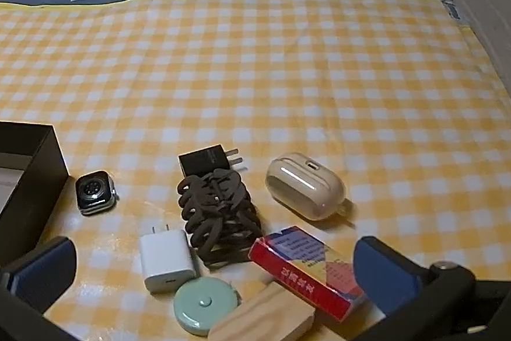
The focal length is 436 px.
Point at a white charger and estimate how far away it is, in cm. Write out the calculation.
Location: (165, 262)
Edge pixels: (162, 231), (176, 291)
Size in pixels = √((176 - 162)² + (291 - 231)²) = 62 px
True size ≈ 5.1 cm
Depth = focal length · true size / size in pixels = 436 · 5.1 / 62 = 35.9 cm
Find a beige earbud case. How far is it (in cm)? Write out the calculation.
Location: (306, 187)
Edge pixels: (269, 164), (341, 208)
Size in pixels = √((341 - 269)² + (208 - 164)²) = 84 px
True size ≈ 7.5 cm
Depth = focal length · true size / size in pixels = 436 · 7.5 / 84 = 38.9 cm
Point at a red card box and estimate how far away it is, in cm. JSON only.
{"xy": [311, 273], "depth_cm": 29.6}
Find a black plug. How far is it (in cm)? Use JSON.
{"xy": [206, 161], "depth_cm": 42.1}
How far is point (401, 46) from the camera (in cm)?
57.3
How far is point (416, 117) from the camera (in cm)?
46.8
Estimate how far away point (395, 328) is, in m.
0.065
